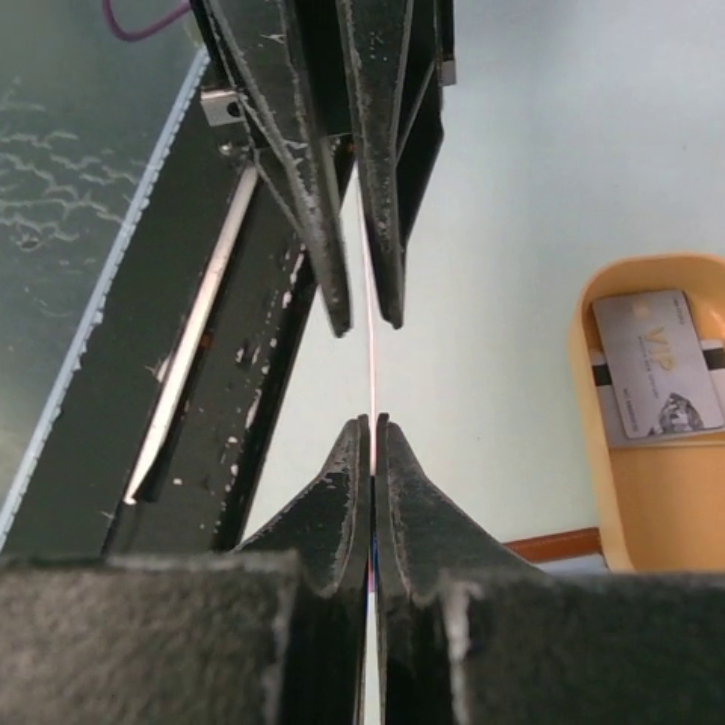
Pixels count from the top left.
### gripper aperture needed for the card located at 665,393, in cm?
5.3 cm.

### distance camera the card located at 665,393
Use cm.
36.2 cm.

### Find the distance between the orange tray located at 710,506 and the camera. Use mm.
344 mm.

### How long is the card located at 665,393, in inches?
3.3 in.

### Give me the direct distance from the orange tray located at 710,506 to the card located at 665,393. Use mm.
64 mm.

